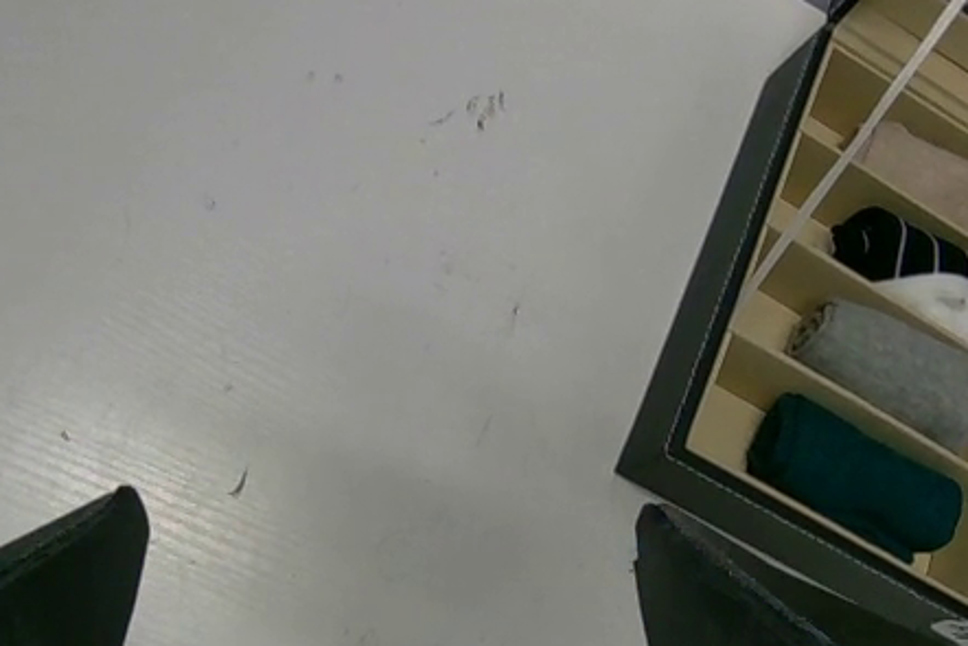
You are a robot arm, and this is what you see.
17 mm of clearance, enough for the teal roll at pixel [811, 454]? No
I'm curious how long the teal roll at pixel [811, 454] is. Answer in millimetres. Just the number. 95
